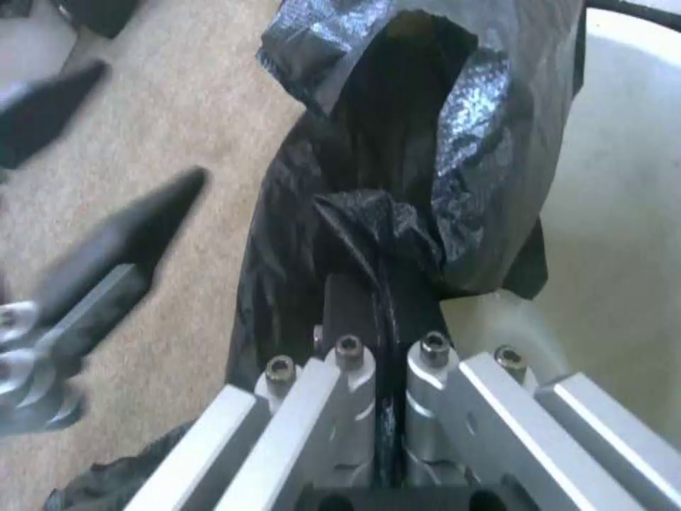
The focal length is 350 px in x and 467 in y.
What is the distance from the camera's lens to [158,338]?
0.555 m

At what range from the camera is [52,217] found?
0.725 meters

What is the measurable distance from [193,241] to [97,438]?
272mm

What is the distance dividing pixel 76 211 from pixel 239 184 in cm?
39.1

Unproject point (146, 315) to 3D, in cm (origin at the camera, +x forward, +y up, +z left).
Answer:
(57.4, -7.7, 32.9)

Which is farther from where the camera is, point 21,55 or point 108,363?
point 21,55

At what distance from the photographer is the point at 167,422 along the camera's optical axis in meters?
0.507

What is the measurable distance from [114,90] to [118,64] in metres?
0.060

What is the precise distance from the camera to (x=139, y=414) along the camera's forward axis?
0.525 metres

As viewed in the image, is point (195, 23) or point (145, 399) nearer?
point (145, 399)

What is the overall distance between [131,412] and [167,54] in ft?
1.894

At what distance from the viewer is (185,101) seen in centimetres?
70.5

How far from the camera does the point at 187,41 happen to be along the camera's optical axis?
0.760 metres

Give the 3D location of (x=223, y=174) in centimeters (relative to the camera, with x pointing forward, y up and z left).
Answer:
(61.5, 10.7, 21.4)

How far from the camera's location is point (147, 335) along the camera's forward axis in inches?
22.18

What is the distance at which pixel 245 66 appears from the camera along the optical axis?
0.683 meters
